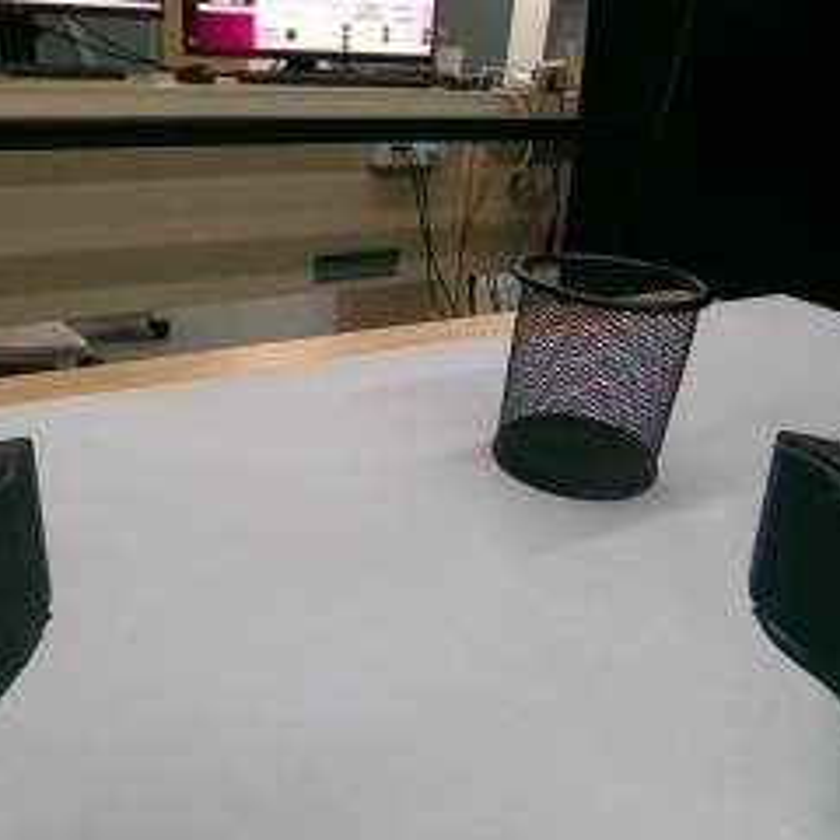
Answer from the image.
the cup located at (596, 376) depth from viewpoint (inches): 13.3
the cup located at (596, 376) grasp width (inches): 3.0
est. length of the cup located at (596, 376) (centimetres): 12.6
